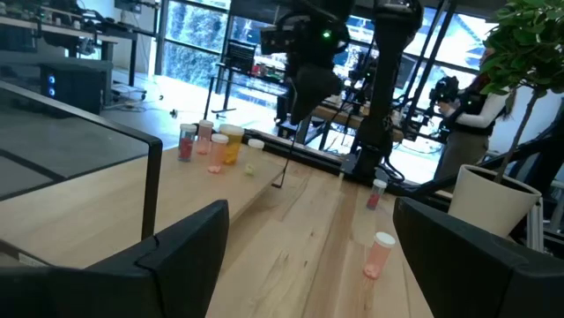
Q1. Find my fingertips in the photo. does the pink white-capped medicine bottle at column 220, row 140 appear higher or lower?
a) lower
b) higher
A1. b) higher

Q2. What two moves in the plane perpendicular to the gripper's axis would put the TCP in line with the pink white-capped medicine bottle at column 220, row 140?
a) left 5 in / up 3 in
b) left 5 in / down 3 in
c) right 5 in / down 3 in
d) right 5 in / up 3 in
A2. b) left 5 in / down 3 in

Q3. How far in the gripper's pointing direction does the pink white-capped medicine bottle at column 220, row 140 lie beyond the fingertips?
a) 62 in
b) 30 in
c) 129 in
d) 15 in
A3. d) 15 in

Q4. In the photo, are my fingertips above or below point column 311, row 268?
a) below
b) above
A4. b) above

